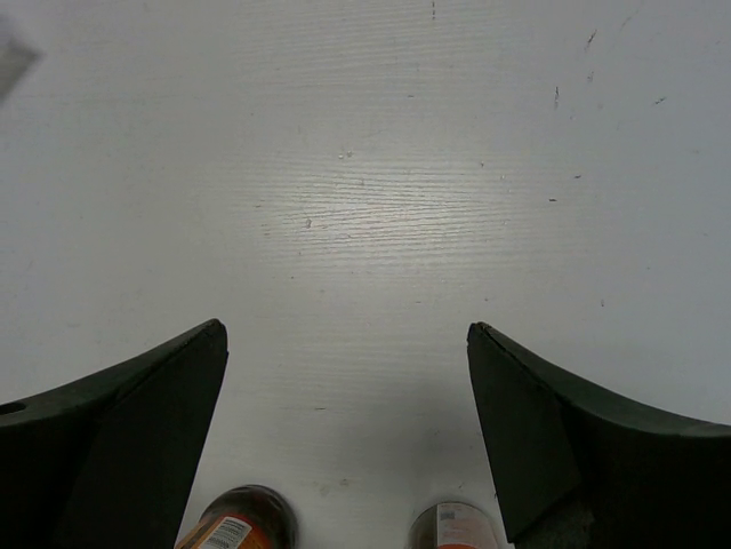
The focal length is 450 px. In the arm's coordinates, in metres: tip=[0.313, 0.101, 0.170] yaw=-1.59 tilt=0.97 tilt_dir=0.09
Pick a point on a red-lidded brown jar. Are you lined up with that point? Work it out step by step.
Red-lidded brown jar: pixel (249, 517)
Going straight down, the gripper lands at: (393, 322)
Gap right in the picture: about -0.085 m
Gap up in the picture: about -0.121 m
Picture right, in the arm's axes = (cos(yaw), sin(yaw)) = (cos(-1.59), sin(-1.59)) = (-0.019, -1.000)
Picture up, in the arm's axes = (-sin(yaw), cos(yaw)) = (1.000, -0.019)
Move = gap right * picture right + gap up * picture up = -0.085 * (-0.019, -1.000) + (-0.121) * (1.000, -0.019) = (-0.119, 0.087) m
Target = tip + move = (0.313, 0.101) + (-0.119, 0.087) = (0.194, 0.188) m
Distance to move = sqrt((-0.119)^2 + 0.087^2) = 0.147 m
Lined up (within 0.02 m)? 0.147 >= 0.02, so no
